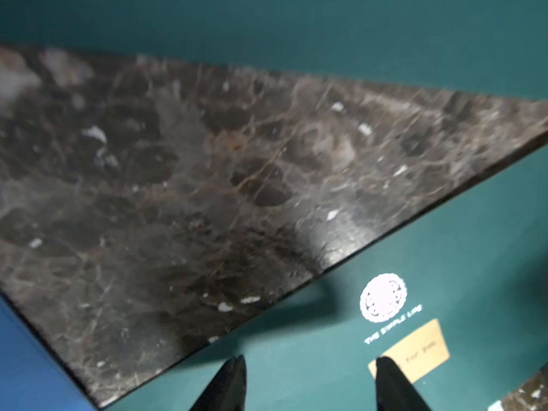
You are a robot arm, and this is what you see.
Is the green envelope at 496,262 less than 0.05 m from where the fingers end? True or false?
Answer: false
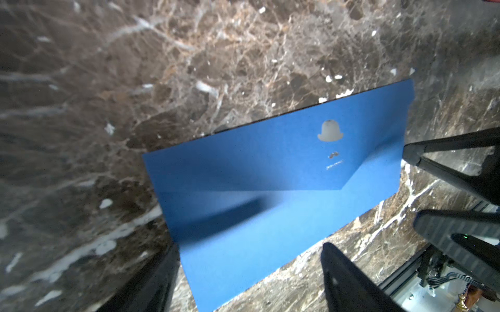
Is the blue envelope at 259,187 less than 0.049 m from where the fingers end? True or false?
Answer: true
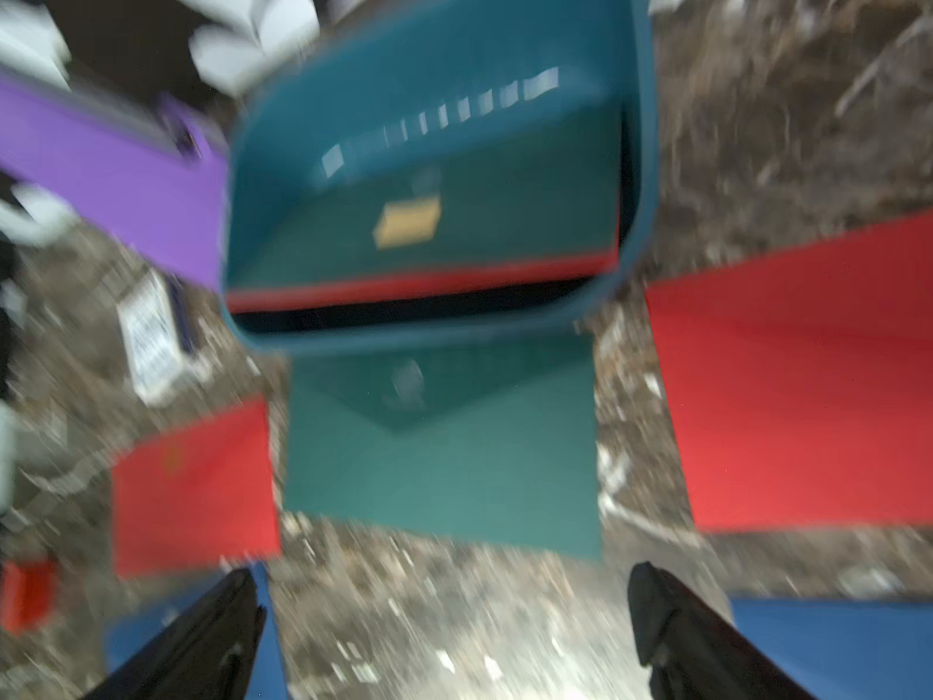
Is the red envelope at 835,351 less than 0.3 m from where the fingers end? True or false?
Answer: true
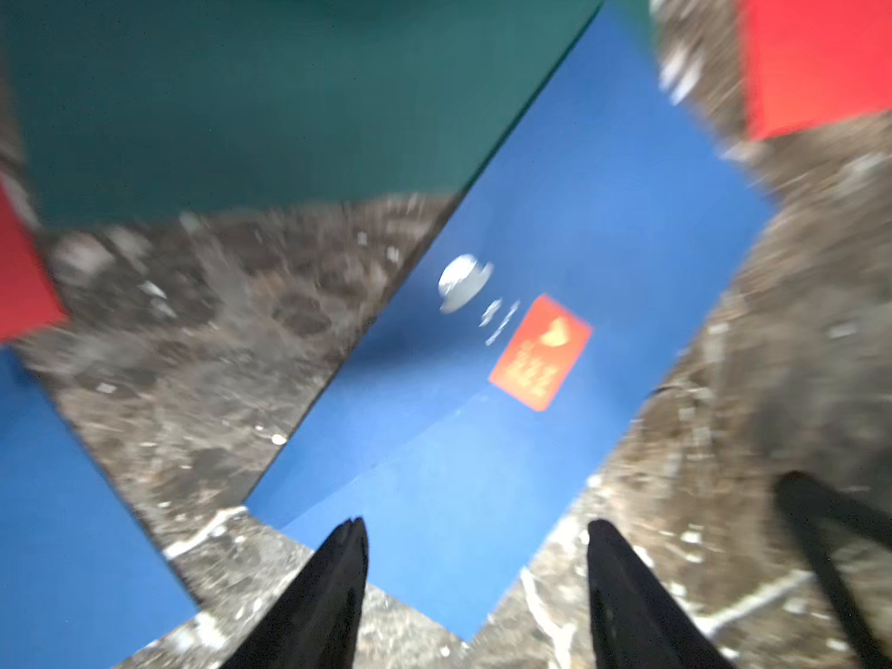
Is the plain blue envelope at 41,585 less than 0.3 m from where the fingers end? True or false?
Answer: true
